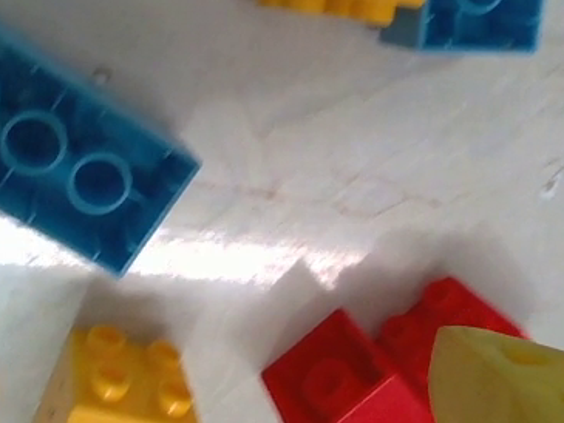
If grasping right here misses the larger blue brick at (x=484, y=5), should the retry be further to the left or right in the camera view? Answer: Right
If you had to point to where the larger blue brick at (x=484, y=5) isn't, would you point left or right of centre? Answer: Left
